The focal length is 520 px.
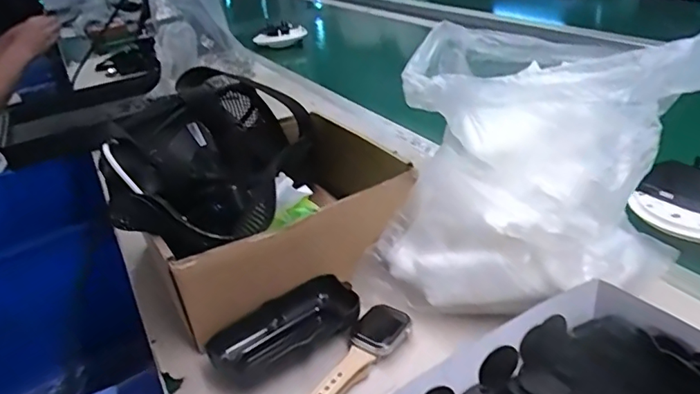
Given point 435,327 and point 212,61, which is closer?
point 435,327

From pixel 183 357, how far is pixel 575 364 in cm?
27.1

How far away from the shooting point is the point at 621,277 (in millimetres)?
374

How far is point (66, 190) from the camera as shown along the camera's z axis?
3.610 feet

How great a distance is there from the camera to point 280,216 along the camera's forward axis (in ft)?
1.335

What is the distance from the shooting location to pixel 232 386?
1.188ft

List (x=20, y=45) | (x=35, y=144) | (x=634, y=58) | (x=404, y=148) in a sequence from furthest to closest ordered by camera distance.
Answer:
(x=20, y=45) > (x=35, y=144) > (x=404, y=148) > (x=634, y=58)

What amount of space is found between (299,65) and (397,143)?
667 millimetres

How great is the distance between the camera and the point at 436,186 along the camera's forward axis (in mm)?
402

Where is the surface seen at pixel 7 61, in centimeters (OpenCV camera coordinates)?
(-78.3, -30.9, 119.3)

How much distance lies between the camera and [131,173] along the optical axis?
1.304 ft

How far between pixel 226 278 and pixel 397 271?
0.128 metres

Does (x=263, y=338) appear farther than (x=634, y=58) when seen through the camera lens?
Yes

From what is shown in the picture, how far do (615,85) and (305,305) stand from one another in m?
0.264

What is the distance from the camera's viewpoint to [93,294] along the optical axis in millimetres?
1029

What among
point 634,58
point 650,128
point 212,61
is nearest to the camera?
point 634,58

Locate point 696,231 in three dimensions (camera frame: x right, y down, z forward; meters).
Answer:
(0.282, 0.028, 0.426)

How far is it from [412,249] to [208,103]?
0.827 ft

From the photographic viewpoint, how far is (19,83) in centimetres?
140.5

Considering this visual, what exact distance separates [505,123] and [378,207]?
0.374 feet

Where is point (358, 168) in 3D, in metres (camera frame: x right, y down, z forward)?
(0.010, -0.034, 0.623)

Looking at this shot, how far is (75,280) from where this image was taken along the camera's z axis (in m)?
0.998

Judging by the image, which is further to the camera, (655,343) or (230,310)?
(230,310)
